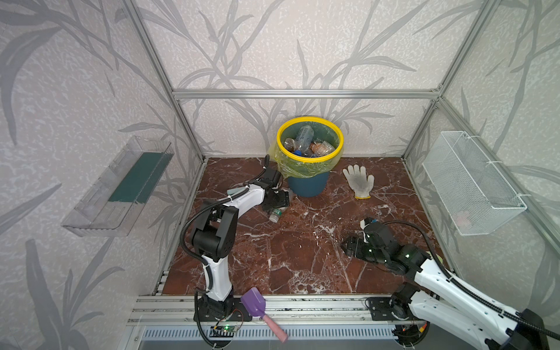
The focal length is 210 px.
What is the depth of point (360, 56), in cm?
87.3
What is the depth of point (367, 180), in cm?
112.6
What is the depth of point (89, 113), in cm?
59.9
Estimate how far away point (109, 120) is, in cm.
66.7
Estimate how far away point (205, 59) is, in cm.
87.2
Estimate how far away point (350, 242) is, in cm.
72.6
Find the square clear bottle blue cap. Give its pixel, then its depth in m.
(305, 134), 0.937 m
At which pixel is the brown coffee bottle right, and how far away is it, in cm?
(321, 149), 86.9 cm
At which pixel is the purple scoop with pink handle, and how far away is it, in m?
(252, 299), 0.762 m
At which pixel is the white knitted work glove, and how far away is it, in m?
(362, 183), 1.105 m
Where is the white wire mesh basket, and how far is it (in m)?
(474, 206), 0.785 m
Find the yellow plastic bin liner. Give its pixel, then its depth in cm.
(288, 167), 88.0 cm
